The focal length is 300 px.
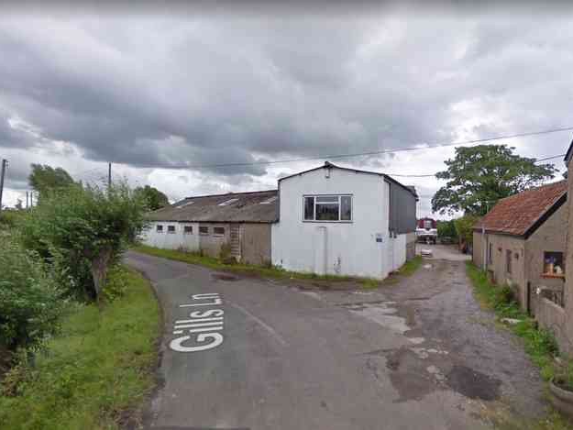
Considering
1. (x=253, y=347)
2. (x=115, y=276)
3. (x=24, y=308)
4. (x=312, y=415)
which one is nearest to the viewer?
(x=312, y=415)

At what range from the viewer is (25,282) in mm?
5171

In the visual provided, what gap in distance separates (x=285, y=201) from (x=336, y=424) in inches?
537

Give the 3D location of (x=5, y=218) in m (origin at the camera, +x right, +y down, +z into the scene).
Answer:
(-21.83, 0.28, 24.15)

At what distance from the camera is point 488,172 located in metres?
32.6

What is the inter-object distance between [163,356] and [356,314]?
18.1 ft

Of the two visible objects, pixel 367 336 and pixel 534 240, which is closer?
pixel 367 336

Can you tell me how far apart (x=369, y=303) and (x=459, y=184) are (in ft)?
99.1

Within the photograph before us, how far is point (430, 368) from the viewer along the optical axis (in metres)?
5.51

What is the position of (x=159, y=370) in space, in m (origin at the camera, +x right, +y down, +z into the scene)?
(-2.34, 2.87, 5.63)

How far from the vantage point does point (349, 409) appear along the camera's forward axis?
4268 millimetres

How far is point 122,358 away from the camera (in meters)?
5.98

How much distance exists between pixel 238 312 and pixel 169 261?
43.3ft

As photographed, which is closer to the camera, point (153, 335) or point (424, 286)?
point (153, 335)

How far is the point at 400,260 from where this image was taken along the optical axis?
19.3 metres

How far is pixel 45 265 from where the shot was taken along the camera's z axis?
701 centimetres

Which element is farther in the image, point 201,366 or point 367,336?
point 367,336

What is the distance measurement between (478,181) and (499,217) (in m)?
20.6

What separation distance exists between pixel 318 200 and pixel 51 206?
1109 centimetres

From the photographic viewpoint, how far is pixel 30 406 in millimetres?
4130

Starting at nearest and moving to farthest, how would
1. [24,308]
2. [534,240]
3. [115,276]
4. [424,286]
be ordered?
1. [24,308]
2. [534,240]
3. [115,276]
4. [424,286]

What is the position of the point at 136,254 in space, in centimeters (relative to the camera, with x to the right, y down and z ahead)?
(-1227, 323, 2509)

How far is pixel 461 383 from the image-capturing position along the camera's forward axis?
4.94 meters
